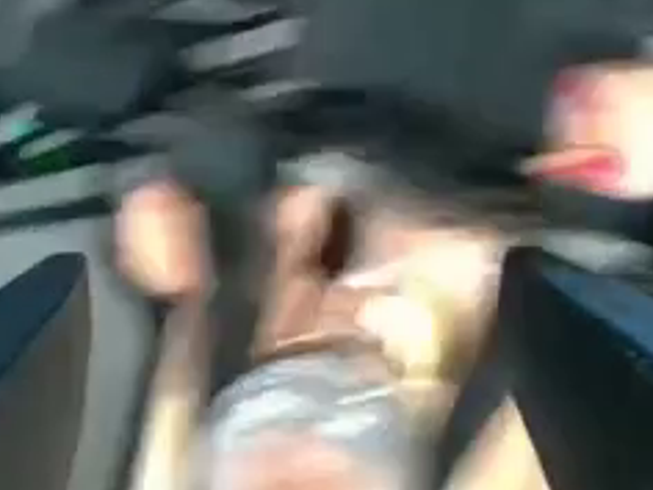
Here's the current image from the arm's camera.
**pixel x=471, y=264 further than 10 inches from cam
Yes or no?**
yes

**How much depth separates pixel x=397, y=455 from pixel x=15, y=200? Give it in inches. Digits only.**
86.0

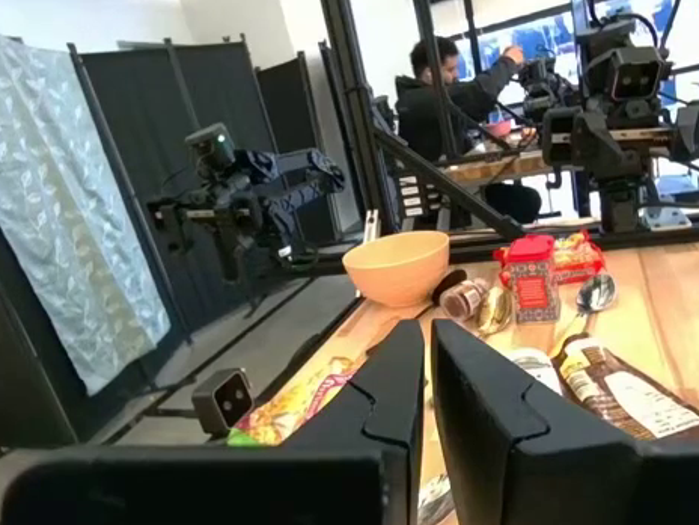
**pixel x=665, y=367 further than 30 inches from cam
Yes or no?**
no

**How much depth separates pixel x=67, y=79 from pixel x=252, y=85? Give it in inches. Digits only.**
40.4

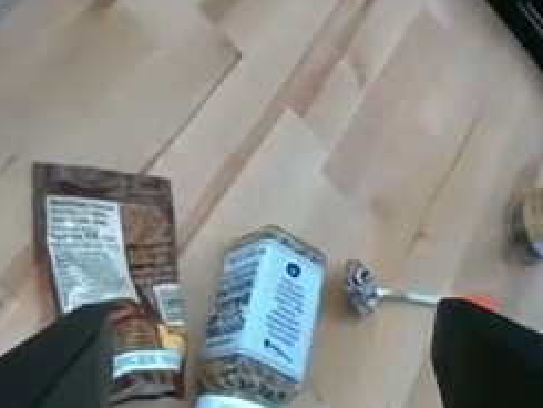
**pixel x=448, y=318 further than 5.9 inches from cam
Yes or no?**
no

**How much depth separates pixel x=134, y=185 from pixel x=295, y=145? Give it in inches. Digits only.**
3.4

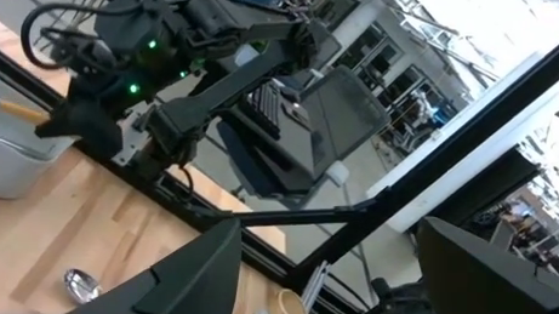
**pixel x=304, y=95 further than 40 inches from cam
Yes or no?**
yes

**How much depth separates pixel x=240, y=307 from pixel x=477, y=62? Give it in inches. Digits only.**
165.1

